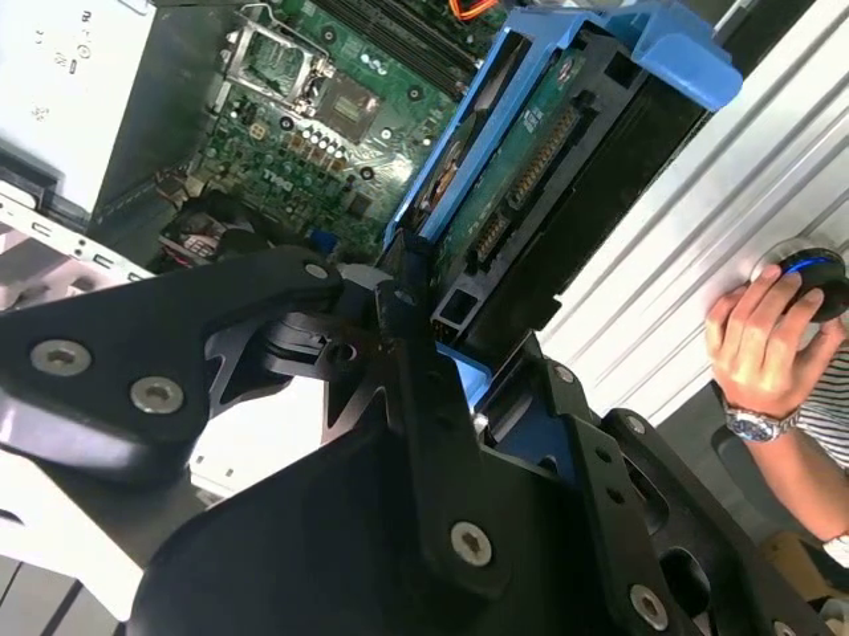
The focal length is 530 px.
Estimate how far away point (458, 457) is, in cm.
7.9
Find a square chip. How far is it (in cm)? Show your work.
Position in the image: (349, 106)
Edges: (325, 93), (370, 123)
Size in the image = sqrt((370 - 325)^2 + (123 - 93)^2) = 54 px
Actual size ≈ 4.1 cm
Distance from the camera = focal length * actual size / size in the image = 530 * 4.1 / 54 = 40.2 cm
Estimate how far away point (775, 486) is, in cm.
61.2
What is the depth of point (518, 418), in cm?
12.7
